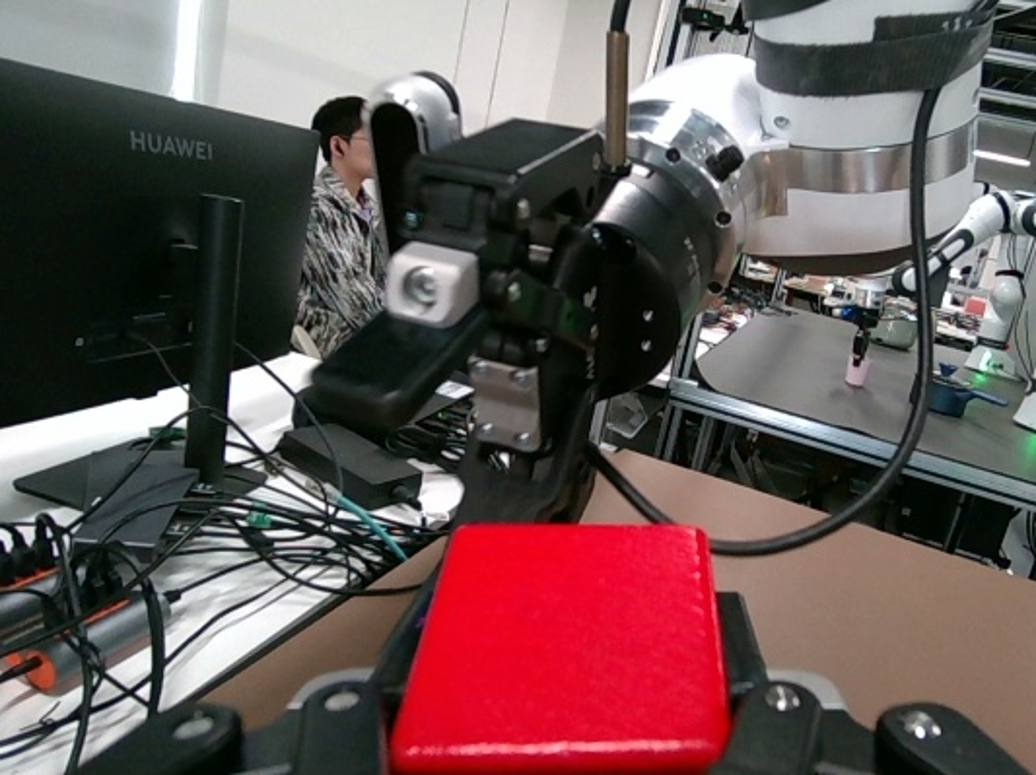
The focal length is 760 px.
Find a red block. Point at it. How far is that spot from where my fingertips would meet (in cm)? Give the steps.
Where the fingertips would meet: pixel (581, 631), depth ≈ 16.4 cm
Red block: pixel (566, 659), depth ≈ 12.3 cm
Ahead = object depth − fingertip depth = 12.3 − 16.4 = -4.1 cm
Right of the fingertips ≈ 0.0 cm
Down from the fingertips ≈ -1.1 cm
Distance = √(ahead² + right² + down²) = √((-4.1)² + 0.0² + (-1.1)²) = 4.2 cm
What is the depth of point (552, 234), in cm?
28.0
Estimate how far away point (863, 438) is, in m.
1.76
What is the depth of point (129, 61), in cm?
226.8
